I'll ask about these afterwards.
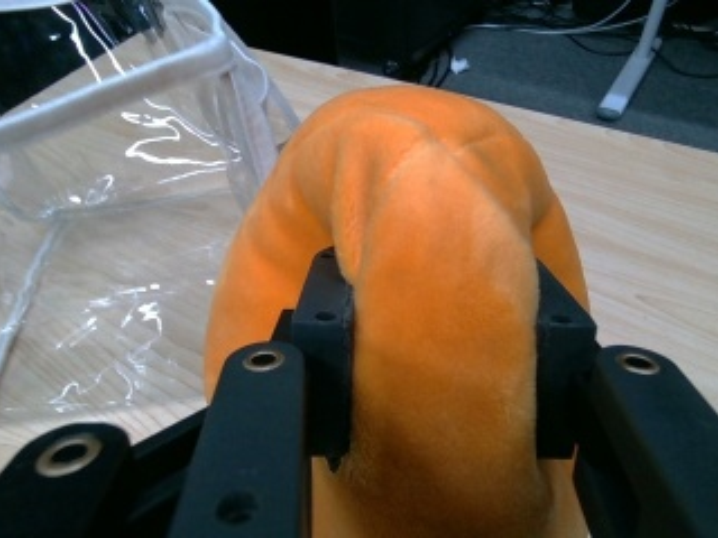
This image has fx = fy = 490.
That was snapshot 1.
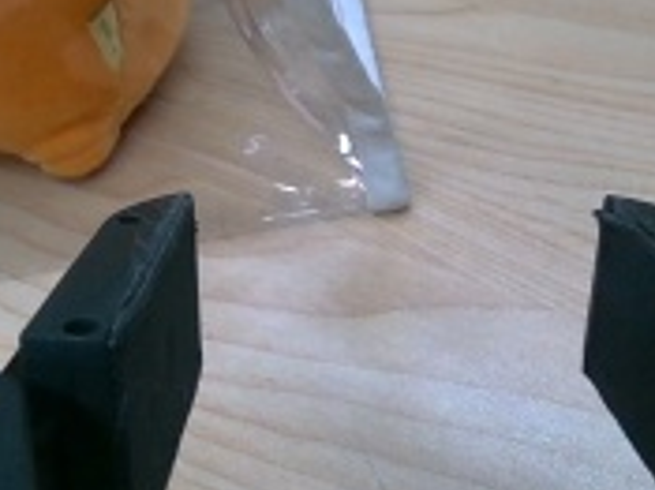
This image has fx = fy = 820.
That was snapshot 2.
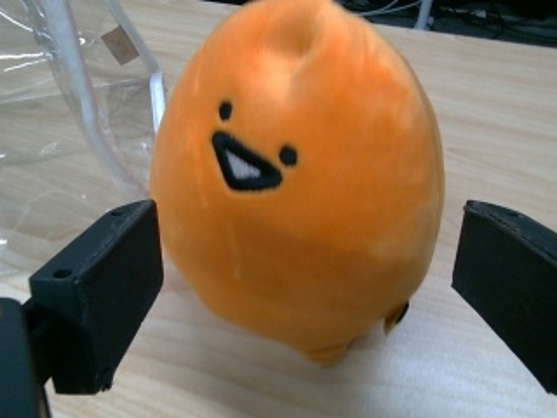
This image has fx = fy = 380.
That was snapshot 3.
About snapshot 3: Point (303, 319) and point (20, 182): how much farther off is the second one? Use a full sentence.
Behind point (303, 319), at a greater camera distance, sits point (20, 182), by 140mm.
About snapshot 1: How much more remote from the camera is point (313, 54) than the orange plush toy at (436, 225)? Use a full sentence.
Seen from the camera, point (313, 54) lies further off than the orange plush toy at (436, 225) by about 1461mm.
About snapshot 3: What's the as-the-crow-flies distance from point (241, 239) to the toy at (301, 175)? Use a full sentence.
Point (241, 239) and the toy at (301, 175) are 31mm apart.
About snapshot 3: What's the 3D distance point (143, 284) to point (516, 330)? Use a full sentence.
A string stretched from point (143, 284) to point (516, 330) would measure 83mm.
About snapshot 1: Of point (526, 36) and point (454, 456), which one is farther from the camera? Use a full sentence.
Comparing point (454, 456) with point (526, 36), the object at greater depth is point (526, 36).
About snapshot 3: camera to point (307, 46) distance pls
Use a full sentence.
The camera sees point (307, 46) at a depth of 103mm.
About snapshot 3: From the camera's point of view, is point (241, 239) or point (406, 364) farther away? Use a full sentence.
For point (406, 364) versus point (241, 239), the deeper object is point (406, 364).
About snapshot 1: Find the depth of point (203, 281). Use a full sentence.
The camera sees point (203, 281) at a depth of 375mm.
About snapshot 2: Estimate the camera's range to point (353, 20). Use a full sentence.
Relative to the camera, point (353, 20) sits at a depth of 260mm.
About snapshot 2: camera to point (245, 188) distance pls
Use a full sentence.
The range from the camera to point (245, 188) is 227mm.
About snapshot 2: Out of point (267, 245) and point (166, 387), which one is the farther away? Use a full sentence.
Of point (267, 245) and point (166, 387), the more distant from the viewpoint is point (267, 245).
